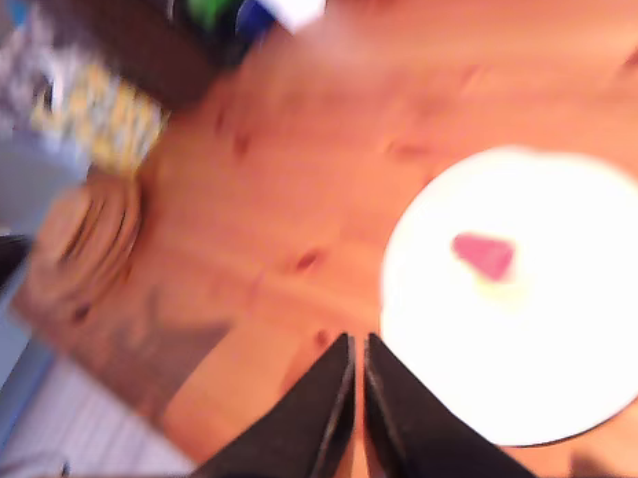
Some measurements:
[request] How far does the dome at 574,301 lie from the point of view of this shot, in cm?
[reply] ~39.5 centimeters
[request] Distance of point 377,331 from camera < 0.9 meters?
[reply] yes
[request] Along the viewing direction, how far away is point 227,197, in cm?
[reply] ~70.5 centimeters
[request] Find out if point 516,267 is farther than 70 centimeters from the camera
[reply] no
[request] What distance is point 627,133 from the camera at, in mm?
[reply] ~429 millimeters
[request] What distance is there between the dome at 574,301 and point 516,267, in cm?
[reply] ~4.8 centimeters
